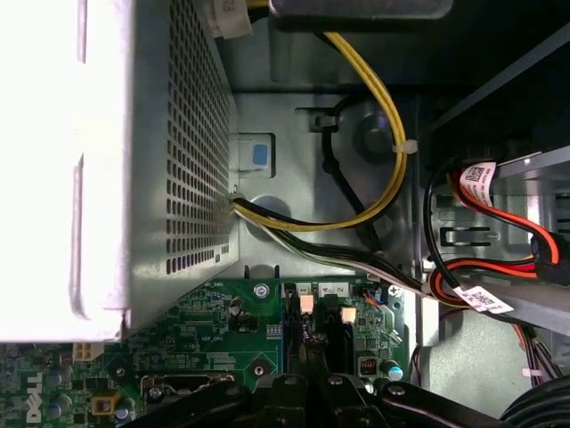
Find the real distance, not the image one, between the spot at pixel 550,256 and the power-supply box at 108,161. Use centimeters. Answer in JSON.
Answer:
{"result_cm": 14.1}
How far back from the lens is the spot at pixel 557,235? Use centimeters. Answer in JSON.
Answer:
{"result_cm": 12.6}
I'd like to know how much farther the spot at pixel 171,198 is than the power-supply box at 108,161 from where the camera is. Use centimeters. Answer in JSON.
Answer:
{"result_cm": 2.3}
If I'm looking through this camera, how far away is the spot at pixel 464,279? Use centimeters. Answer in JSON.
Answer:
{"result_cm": 14.4}
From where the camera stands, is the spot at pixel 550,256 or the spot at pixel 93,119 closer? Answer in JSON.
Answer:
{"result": "spot at pixel 93,119"}
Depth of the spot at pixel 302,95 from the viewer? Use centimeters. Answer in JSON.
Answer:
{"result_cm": 21.1}
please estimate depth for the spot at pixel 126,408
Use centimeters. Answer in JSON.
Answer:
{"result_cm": 18.3}
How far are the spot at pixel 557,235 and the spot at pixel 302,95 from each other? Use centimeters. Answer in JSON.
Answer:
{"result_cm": 14.6}
